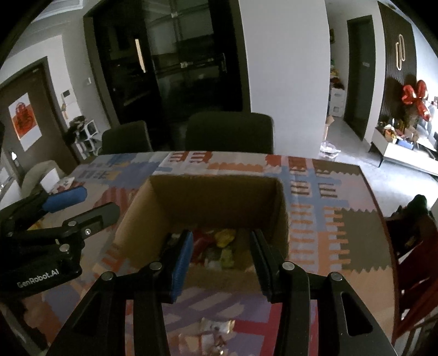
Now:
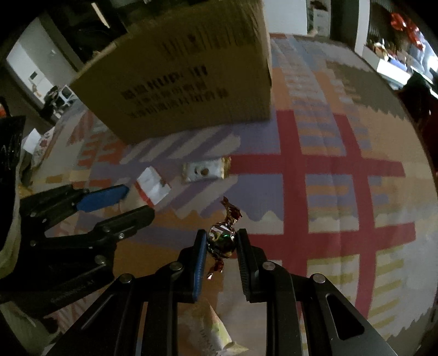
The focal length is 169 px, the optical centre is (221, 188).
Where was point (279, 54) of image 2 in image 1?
[295, 202]
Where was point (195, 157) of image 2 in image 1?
[210, 313]
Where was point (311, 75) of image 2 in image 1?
[315, 239]
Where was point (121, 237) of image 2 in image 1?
on the gripper
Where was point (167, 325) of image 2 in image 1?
on the gripper
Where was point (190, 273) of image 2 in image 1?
on the gripper
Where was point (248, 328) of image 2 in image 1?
out of view
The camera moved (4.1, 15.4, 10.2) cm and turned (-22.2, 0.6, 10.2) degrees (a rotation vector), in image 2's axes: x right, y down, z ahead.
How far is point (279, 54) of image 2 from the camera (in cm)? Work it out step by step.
Match in image 1: (295, 202)
Lens distortion: too large to triangulate
Depth: about 27.4 cm
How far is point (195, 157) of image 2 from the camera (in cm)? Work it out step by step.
Match in image 1: (210, 313)
Lens distortion: too large to triangulate
Depth: about 20.5 cm
